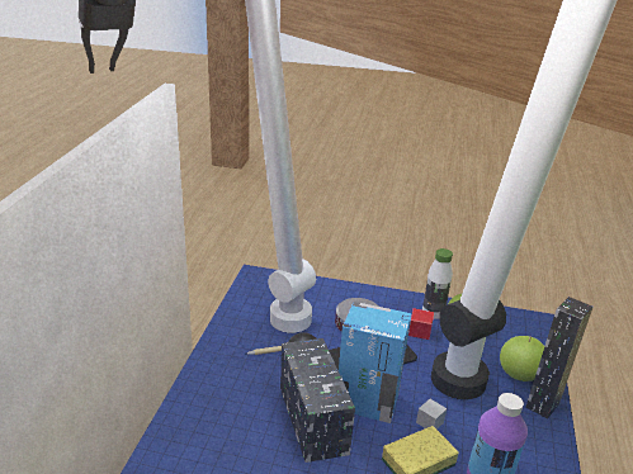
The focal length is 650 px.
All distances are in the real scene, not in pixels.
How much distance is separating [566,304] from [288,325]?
1.518ft

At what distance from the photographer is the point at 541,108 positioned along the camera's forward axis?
80.9 cm

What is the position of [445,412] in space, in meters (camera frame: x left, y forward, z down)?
(-0.197, 1.002, 0.269)

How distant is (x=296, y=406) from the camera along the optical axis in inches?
37.34

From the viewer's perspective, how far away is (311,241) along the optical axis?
2952 millimetres

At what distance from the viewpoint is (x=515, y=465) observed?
883 mm

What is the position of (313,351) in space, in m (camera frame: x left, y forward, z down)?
(0.004, 0.995, 0.176)

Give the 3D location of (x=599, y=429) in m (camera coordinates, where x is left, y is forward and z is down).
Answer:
(-0.866, 2.042, 0.592)

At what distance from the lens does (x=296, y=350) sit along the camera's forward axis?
39.19 inches

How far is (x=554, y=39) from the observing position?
0.774 meters

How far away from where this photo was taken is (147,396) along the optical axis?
1308 mm

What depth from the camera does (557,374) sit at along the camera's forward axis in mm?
995

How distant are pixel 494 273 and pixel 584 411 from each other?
139.7 cm

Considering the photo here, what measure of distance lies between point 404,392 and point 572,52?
56.8cm

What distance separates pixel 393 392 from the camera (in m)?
0.973
